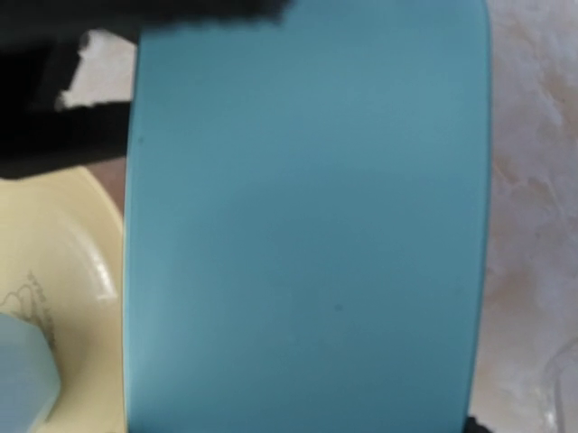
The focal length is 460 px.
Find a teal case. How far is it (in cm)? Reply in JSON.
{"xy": [310, 149], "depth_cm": 8.5}
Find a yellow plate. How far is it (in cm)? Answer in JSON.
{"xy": [60, 223], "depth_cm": 22.6}
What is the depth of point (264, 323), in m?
0.086
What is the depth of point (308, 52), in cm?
8.4
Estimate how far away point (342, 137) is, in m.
0.084
